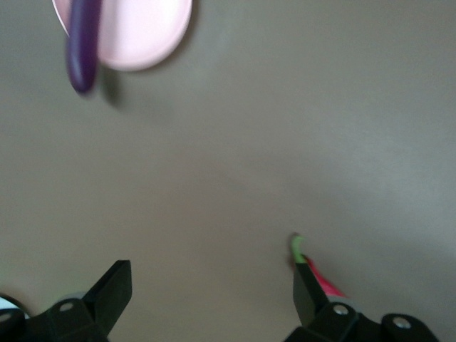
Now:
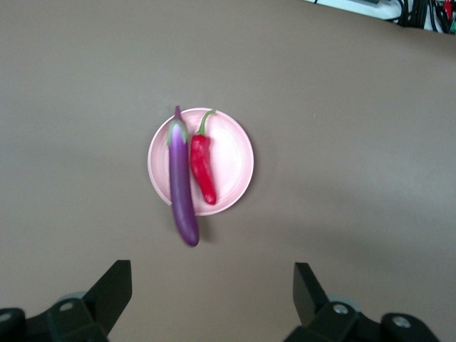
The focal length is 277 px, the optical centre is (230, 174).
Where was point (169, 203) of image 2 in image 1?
[69, 32]
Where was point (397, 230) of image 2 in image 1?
[327, 157]
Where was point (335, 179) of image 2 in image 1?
[282, 73]
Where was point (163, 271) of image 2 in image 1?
[48, 122]
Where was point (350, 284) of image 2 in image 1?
[257, 200]
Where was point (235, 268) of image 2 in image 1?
[135, 143]
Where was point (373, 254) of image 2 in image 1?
[293, 175]
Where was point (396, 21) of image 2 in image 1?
out of view
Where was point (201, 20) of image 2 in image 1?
out of view
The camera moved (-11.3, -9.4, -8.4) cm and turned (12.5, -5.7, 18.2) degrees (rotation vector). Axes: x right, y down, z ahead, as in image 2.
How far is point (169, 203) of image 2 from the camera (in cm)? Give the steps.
Match in image 1: (69, 32)
Lens distortion: small
With the camera's turn undone = (69, 32) rotated by (-12.5, 5.7, -18.2) degrees = (89, 151)
Disparity in x = 89 − 169 = -80 px
Pixels from centre = 89 − 230 = -141 px
Depth = (focal length × move right − pixels from centre × move ahead) ÷ disparity = (277 × (-11.3) − (-141) × (-8.4)) ÷ (-80) = (-3130.1 − 1184.4) ÷ (-80) = -4314.5 ÷ (-80) = 53.9 cm
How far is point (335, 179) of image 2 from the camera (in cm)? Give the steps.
Match in image 1: (282, 73)
Lens distortion: small
With the camera's turn undone = (282, 73) rotated by (-12.5, 5.7, -18.2) degrees = (283, 121)
Disparity in y = 121 − 179 = -58 px
Pixels from centre = 121 − 174 = -53 px
Depth = (focal length × move down − pixels from centre × move ahead) ÷ disparity = (277 × (-9.4) − (-53) × (-8.4)) ÷ (-58) = (-2603.8 − 445.2) ÷ (-58) = -3049 ÷ (-58) = 52.6 cm
